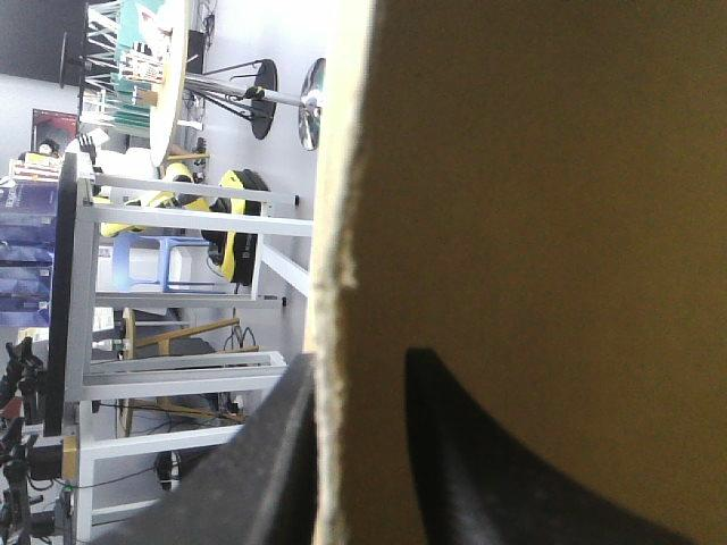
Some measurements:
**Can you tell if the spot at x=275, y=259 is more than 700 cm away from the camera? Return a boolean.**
False

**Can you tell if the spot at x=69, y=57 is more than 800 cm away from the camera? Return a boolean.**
False

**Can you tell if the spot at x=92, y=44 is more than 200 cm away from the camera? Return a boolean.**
True

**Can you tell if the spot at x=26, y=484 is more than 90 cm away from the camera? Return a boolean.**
True

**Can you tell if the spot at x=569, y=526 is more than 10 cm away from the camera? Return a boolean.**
False

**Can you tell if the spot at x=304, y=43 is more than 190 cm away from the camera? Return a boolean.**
True

